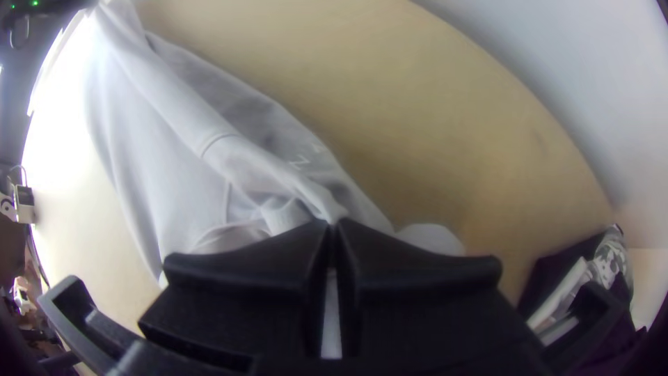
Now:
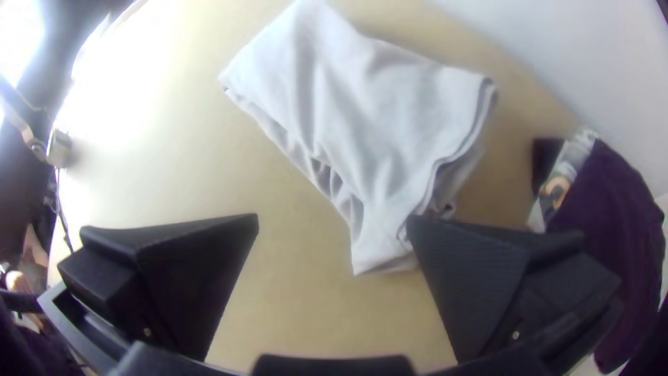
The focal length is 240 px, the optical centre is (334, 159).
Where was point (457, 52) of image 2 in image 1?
[447, 98]
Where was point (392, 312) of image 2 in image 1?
out of view
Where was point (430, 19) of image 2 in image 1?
[404, 26]
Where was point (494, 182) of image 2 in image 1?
hidden
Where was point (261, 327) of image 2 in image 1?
out of view
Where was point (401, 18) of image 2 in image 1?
[349, 28]
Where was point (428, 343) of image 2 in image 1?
out of view
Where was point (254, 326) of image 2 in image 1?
out of view
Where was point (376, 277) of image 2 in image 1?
out of view
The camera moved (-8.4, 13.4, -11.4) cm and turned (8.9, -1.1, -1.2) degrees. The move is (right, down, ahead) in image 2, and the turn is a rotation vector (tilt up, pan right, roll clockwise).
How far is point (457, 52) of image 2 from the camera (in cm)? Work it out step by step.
In image 1: (447, 98)
Lens distortion: too large to triangulate
Depth by eye ≈ 28.5 cm
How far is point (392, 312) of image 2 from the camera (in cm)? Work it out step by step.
In image 1: out of view, so can't triangulate
Depth by eye ≈ 19.2 cm
